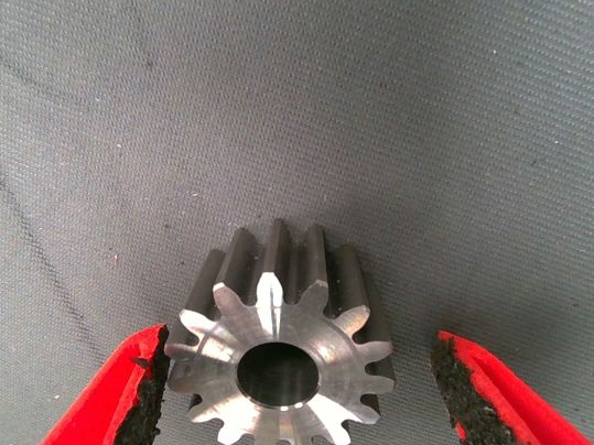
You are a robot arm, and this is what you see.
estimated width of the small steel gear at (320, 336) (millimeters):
41
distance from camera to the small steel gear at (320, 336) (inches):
3.0
